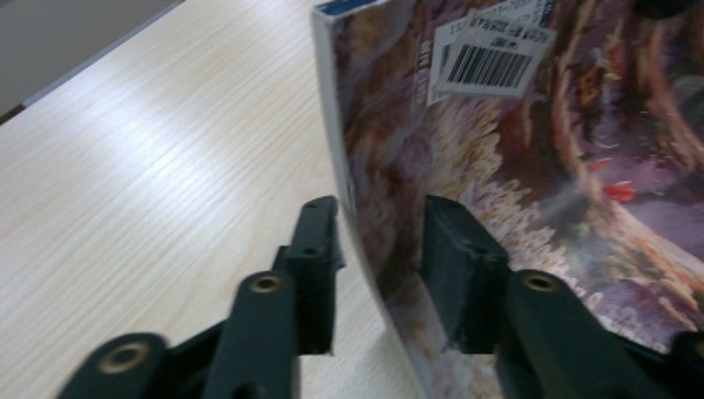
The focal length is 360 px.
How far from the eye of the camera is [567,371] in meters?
0.05

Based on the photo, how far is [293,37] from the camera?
0.954 ft

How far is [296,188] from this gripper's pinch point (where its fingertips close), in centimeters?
8.9

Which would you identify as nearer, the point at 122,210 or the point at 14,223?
the point at 122,210

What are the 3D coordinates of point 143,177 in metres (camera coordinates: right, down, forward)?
(-0.137, -0.015, 0.236)

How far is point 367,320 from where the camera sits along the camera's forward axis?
14.1 cm

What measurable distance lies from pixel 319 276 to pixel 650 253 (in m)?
0.12

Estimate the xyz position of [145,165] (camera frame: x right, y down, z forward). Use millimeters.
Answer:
(-140, -23, 242)

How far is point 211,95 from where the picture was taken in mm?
271

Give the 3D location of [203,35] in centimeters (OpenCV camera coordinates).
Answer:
(-14.1, -15.5, 33.9)

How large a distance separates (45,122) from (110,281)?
229 mm

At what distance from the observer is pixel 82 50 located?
1247 millimetres

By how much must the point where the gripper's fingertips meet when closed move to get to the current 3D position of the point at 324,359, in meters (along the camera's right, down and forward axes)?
(-0.020, 0.054, 0.024)

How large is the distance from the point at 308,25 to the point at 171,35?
15.9 centimetres

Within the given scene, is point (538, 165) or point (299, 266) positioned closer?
point (299, 266)

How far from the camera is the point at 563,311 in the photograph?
0.06 meters

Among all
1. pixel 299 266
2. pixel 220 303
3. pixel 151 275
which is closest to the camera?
pixel 299 266

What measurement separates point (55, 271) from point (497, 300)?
240 mm

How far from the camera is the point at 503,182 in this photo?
147mm

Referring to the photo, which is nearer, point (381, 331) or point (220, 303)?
point (381, 331)

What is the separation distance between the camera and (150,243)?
0.20 m

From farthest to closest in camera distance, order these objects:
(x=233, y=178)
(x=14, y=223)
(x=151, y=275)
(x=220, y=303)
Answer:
(x=14, y=223)
(x=233, y=178)
(x=151, y=275)
(x=220, y=303)

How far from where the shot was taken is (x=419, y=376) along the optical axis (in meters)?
0.12

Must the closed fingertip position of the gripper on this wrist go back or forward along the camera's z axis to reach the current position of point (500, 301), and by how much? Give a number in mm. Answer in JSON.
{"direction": "back", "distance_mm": 38}

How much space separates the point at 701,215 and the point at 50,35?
1625 mm

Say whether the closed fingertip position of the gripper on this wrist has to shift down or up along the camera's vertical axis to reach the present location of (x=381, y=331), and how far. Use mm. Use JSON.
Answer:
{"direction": "down", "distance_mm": 43}

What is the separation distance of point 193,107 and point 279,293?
0.799ft
